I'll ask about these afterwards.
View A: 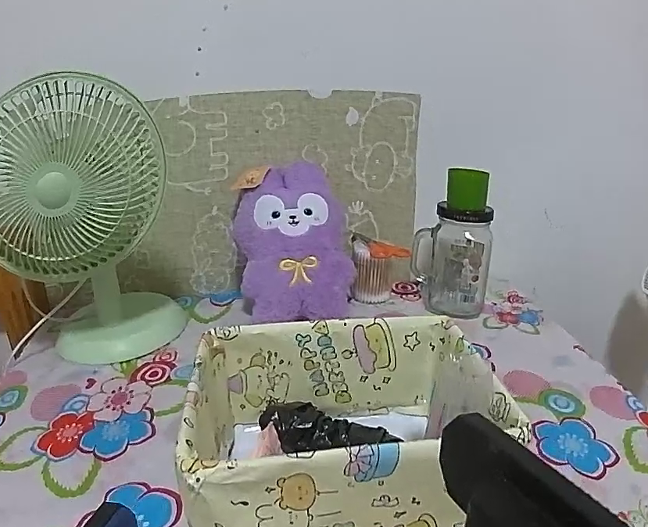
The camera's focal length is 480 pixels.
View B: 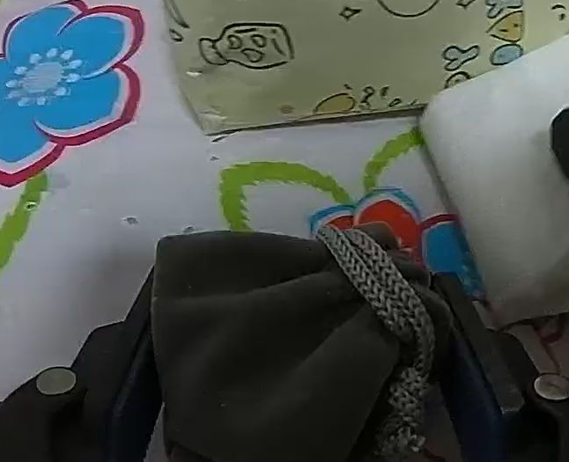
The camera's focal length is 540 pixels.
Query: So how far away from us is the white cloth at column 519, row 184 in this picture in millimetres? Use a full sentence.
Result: The distance between the lens and the white cloth at column 519, row 184 is 128 millimeters.
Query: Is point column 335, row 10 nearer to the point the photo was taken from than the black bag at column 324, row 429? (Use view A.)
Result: Nope.
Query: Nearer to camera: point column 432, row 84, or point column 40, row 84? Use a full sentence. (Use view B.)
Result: In the depth comparison of point column 432, row 84 and point column 40, row 84, the closer one is point column 432, row 84.
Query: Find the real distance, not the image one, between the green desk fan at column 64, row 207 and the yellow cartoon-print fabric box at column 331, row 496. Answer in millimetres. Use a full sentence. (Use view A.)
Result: The actual distance between the green desk fan at column 64, row 207 and the yellow cartoon-print fabric box at column 331, row 496 is close to 353 millimeters.
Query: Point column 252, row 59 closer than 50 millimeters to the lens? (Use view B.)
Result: Nope.
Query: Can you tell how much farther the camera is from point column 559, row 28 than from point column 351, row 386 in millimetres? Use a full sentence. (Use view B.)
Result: The depth offset of point column 559, row 28 relative to point column 351, row 386 is 49 millimeters.
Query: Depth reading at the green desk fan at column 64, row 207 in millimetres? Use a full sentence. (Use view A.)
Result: Relative to the camera, the green desk fan at column 64, row 207 sits at a depth of 405 millimeters.
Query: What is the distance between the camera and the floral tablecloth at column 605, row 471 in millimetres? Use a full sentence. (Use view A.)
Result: Looking through the camera, the floral tablecloth at column 605, row 471 is about 323 millimeters away.
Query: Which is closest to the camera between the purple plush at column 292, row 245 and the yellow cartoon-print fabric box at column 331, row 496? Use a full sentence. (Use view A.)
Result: Between the purple plush at column 292, row 245 and the yellow cartoon-print fabric box at column 331, row 496, the one closer to the camera is the yellow cartoon-print fabric box.
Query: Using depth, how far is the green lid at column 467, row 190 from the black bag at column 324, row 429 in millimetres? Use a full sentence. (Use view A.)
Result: The distance of the green lid at column 467, row 190 from the black bag at column 324, row 429 is about 356 millimeters.
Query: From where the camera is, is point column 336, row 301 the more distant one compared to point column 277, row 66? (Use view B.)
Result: Nope.
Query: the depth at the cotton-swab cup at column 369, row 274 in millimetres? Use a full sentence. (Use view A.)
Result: The depth of the cotton-swab cup at column 369, row 274 is 633 millimeters.
